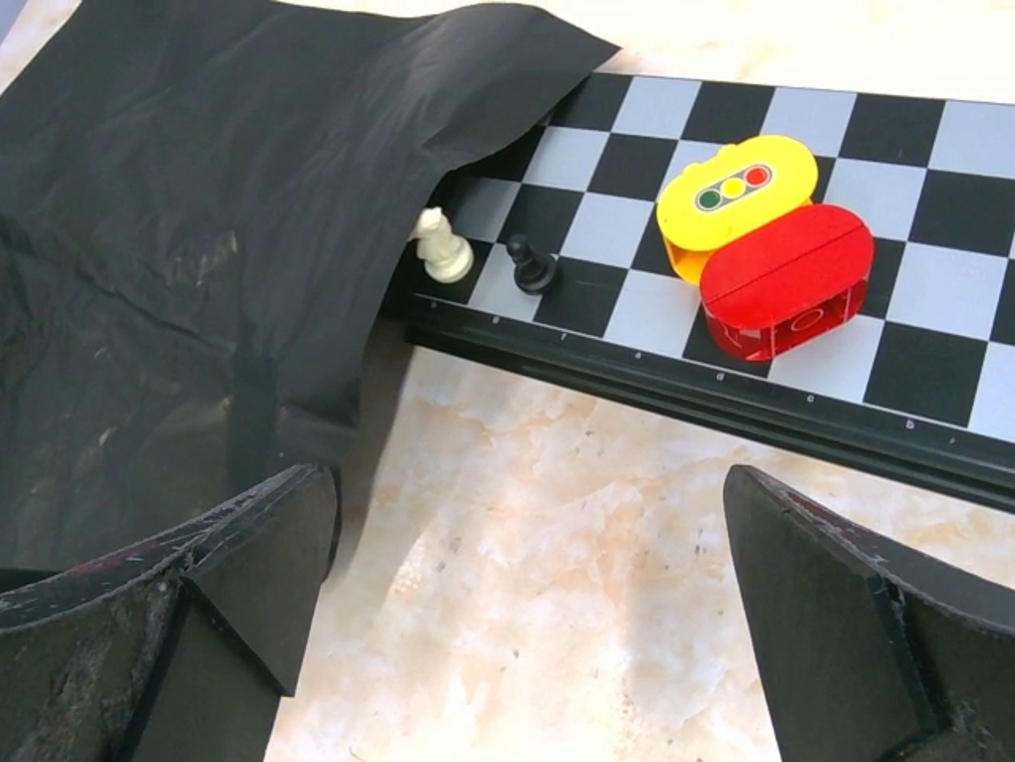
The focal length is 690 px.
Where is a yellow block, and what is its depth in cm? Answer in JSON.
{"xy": [735, 191], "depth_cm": 26.9}
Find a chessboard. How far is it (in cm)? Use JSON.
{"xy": [977, 392], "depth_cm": 24.7}
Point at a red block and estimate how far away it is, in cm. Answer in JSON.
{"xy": [785, 277], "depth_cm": 25.1}
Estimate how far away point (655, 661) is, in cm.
28.5
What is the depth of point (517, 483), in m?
0.332
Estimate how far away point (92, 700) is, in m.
0.069
